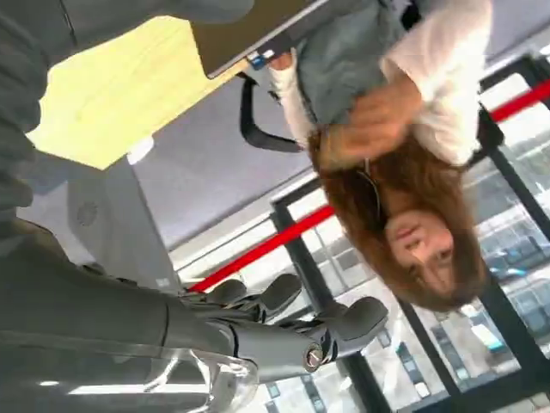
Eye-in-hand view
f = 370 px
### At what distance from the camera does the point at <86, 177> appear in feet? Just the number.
4.6

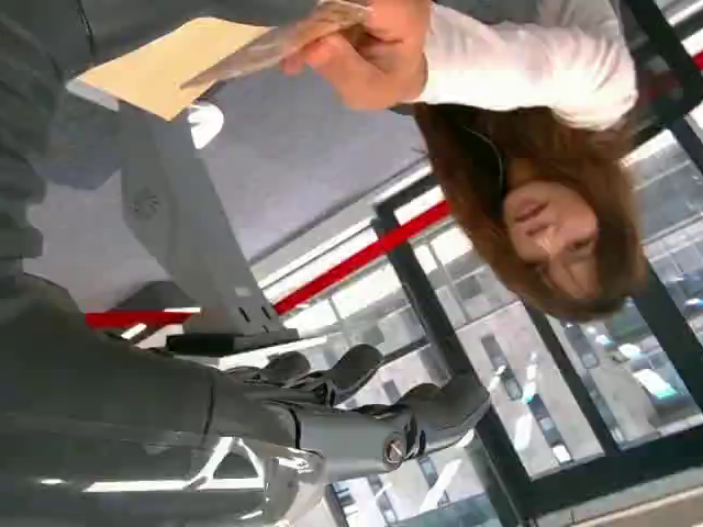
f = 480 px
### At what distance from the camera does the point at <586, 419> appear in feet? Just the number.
10.2

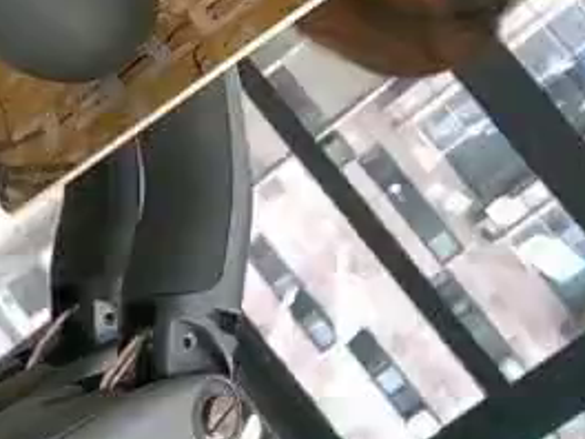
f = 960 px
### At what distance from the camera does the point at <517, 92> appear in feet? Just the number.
11.4

